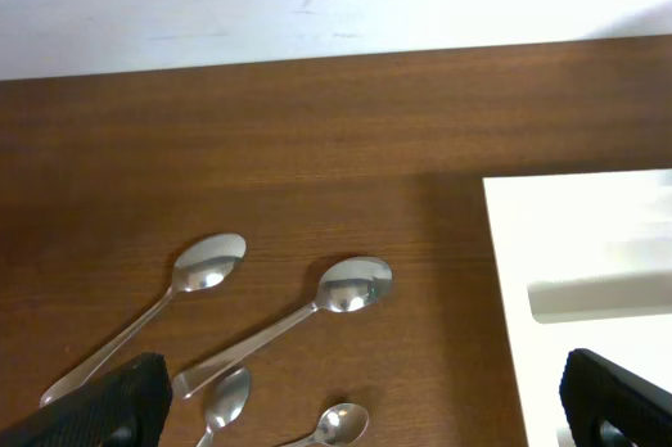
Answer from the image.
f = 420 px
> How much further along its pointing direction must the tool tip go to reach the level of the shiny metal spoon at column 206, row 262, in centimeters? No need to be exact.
around 22 cm
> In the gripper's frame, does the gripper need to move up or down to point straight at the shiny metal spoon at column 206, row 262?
down
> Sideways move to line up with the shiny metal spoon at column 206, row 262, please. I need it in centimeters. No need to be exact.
left 13 cm
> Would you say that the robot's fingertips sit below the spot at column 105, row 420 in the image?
no
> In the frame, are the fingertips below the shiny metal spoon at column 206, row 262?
yes
